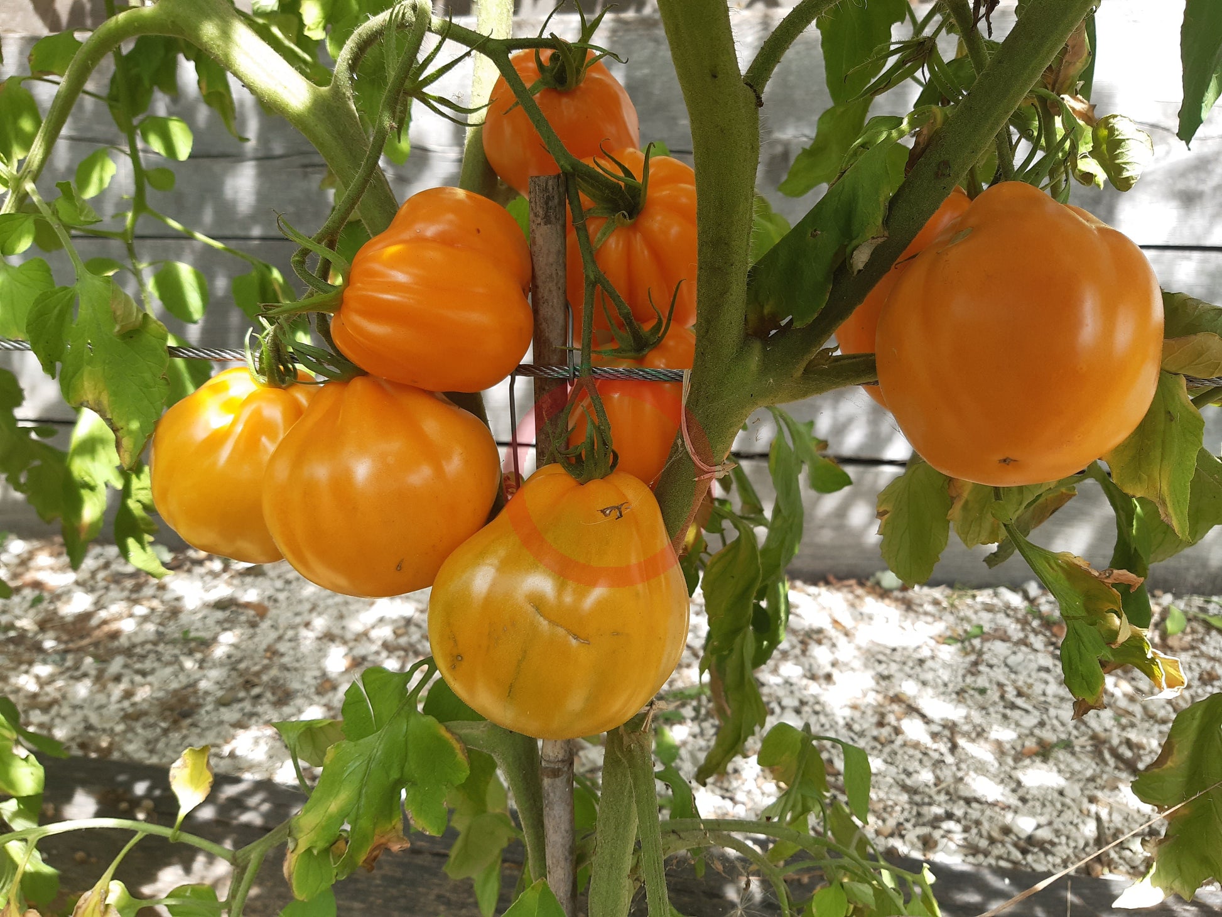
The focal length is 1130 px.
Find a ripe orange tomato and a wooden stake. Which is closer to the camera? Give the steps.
Ripe orange tomato: at (1021, 341), depth ≈ 31.7 cm
Wooden stake: at (547, 304), depth ≈ 40.3 cm
Depths: 31.7 < 40.3
Closer to the camera: ripe orange tomato
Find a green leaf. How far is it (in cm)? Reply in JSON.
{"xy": [832, 227], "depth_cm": 33.9}
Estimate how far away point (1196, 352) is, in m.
0.337
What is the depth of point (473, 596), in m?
0.349
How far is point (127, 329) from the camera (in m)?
0.430
